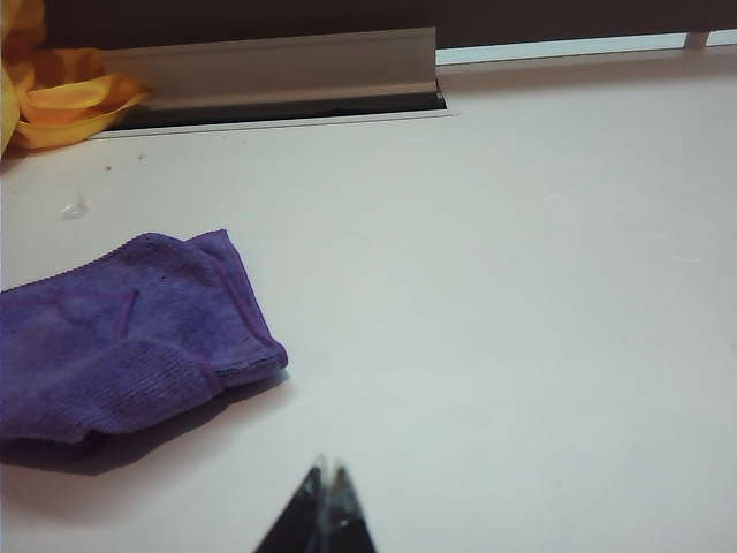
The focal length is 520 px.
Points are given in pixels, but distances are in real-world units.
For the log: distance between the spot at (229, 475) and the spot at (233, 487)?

The direct distance between the spot at (229, 475) and the spot at (233, 487) works out to 0.6 cm.

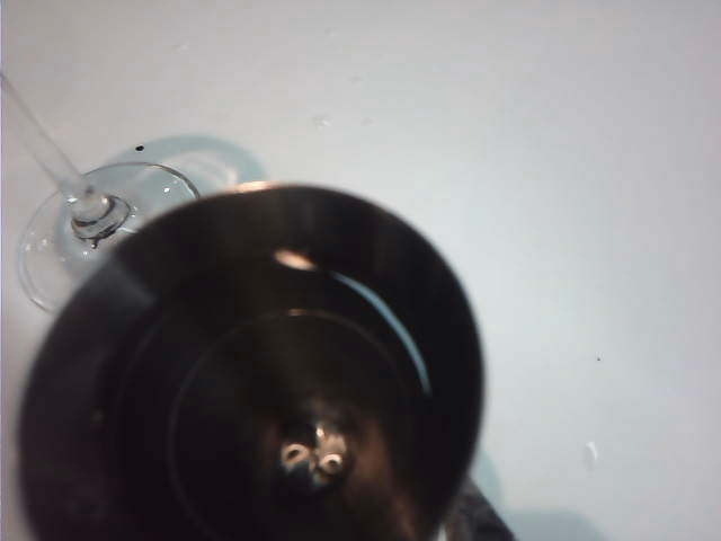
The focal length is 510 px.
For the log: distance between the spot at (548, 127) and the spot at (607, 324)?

The direct distance between the spot at (548, 127) and the spot at (607, 324) works out to 9.4 cm.

